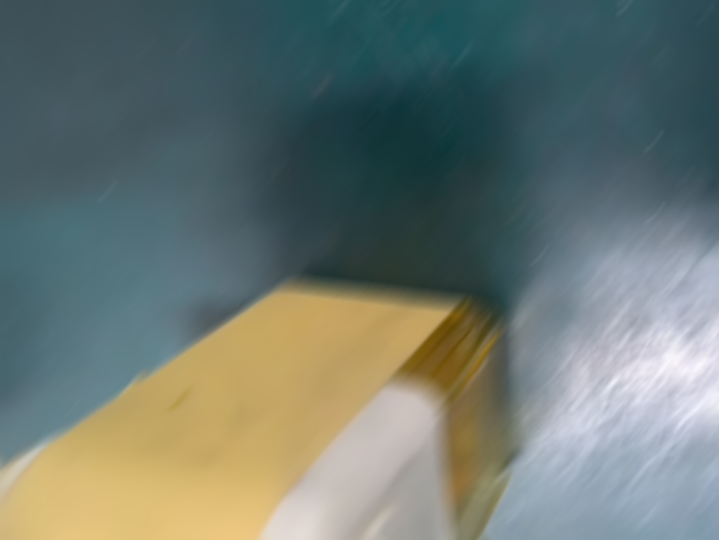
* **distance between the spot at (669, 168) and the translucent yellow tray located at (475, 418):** 0.06 metres
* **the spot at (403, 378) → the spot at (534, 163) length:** 0.05 metres
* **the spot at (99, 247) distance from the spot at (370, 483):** 0.13 metres
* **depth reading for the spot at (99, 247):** 0.21 metres
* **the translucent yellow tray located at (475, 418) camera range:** 0.14 metres
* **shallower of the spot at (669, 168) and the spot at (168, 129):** the spot at (669, 168)
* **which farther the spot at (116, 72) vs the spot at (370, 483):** the spot at (116, 72)
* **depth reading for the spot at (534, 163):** 0.14 metres
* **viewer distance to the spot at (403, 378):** 0.13 metres
